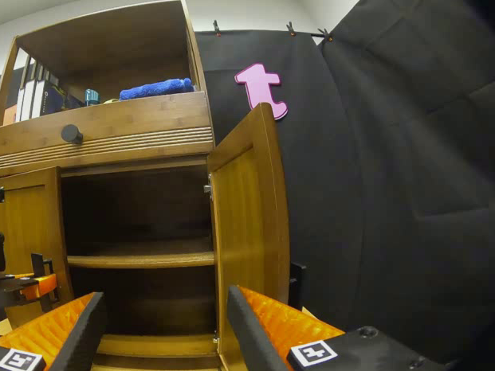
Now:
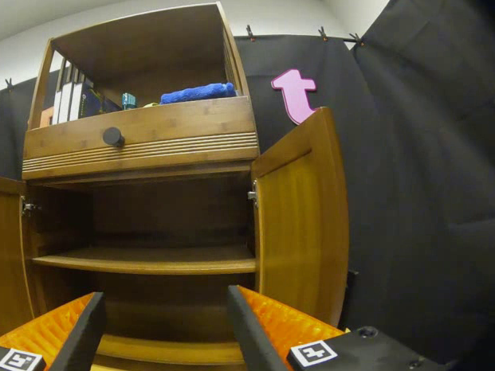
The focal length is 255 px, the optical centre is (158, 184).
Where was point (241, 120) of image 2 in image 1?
[196, 115]
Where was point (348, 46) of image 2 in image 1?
[316, 41]
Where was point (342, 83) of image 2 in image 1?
[307, 77]
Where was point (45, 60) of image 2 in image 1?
[10, 57]
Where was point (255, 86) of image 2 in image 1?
[218, 80]
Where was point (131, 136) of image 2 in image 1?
[89, 133]
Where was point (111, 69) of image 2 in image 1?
[76, 66]
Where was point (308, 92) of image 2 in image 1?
[272, 86]
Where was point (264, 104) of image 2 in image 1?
[225, 98]
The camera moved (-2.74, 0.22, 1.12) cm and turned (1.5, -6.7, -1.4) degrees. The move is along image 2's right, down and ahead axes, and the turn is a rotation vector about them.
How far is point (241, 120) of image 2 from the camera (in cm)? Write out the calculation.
Match in image 1: (196, 115)
Lens distortion: too large to triangulate
Depth ≈ 49.5 cm
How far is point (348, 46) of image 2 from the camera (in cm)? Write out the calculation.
Match in image 1: (316, 41)
Lens distortion: too large to triangulate
Depth ≈ 83.3 cm
